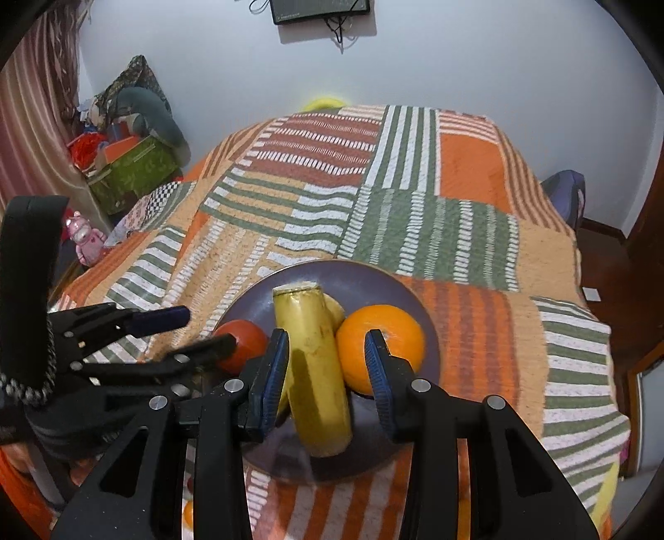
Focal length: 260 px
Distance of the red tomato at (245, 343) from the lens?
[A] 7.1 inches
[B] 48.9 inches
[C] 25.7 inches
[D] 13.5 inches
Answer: [A] 7.1 inches
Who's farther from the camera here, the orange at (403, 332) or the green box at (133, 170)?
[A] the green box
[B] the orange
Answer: [A] the green box
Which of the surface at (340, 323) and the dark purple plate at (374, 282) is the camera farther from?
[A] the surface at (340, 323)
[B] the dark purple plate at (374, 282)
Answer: [B] the dark purple plate at (374, 282)
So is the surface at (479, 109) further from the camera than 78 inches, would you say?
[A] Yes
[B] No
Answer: [B] No
